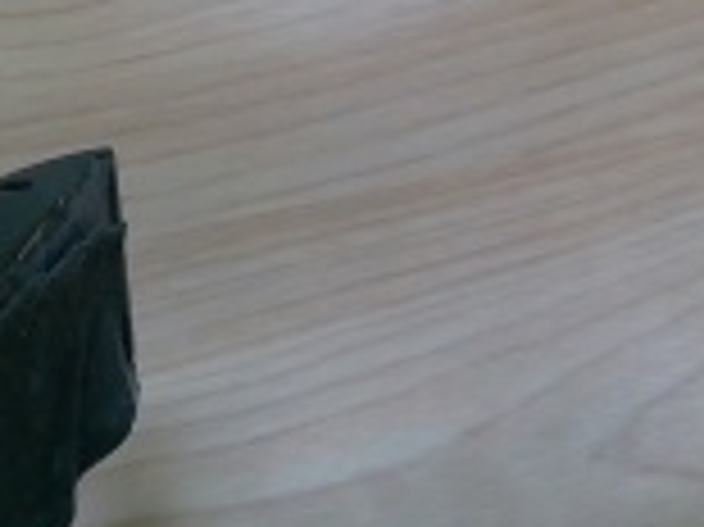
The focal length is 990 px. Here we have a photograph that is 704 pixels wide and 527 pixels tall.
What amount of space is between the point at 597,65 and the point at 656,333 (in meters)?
0.05

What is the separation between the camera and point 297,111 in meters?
0.14

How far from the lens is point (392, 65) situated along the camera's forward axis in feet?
0.49

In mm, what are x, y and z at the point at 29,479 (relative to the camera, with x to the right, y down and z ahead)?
(-24, 16, 76)

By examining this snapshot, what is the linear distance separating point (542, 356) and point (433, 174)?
3.1 cm

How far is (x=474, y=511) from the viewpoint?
0.12 m

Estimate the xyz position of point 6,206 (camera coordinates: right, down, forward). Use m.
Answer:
(-0.028, -0.005, 0.081)

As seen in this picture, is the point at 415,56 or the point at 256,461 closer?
the point at 256,461

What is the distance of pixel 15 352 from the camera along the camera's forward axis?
7.3cm

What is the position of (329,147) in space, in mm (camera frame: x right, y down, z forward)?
(-3, -17, 141)

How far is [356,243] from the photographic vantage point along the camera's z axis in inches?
5.24

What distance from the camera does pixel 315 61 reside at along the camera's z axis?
0.488 feet

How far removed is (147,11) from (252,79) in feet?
0.07

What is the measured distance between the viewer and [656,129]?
14.6 centimetres

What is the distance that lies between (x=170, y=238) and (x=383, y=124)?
0.115ft

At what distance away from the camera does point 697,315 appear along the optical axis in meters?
0.13

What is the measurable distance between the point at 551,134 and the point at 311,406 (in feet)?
0.18

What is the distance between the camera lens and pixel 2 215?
0.08m

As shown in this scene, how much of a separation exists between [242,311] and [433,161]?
0.04 m

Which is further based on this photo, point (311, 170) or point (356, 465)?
point (311, 170)
